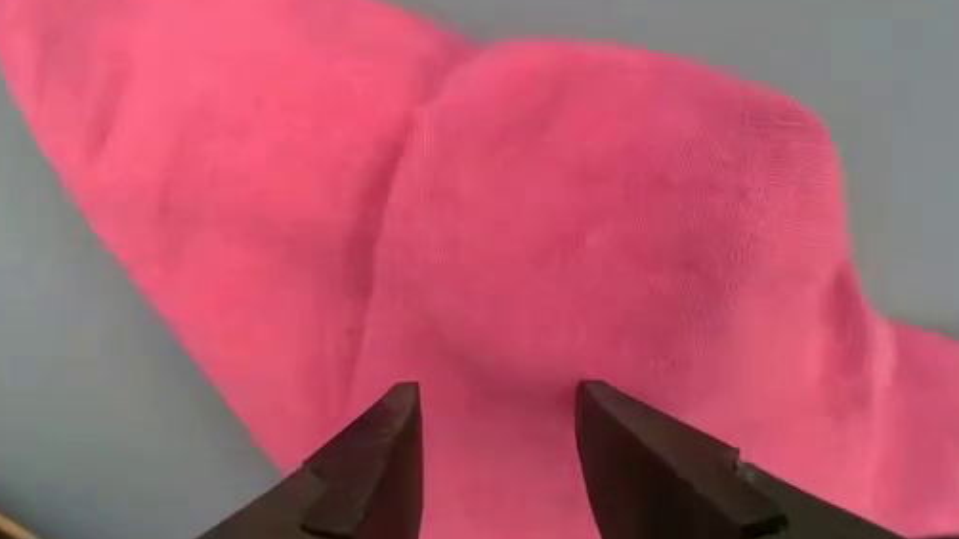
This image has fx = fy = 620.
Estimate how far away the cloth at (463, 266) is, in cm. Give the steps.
Physical span: about 13.6 cm
Edges: (253, 429), (716, 72)
Span in pixels = sqrt((716 - 253)^2 + (429 - 72)^2) = 585 px
Depth = focal length * physical span / span in pixels = 620 * 13.6 / 585 = 14.4 cm
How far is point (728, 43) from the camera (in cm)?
16.2
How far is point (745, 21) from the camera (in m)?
0.161
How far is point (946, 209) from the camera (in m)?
0.177
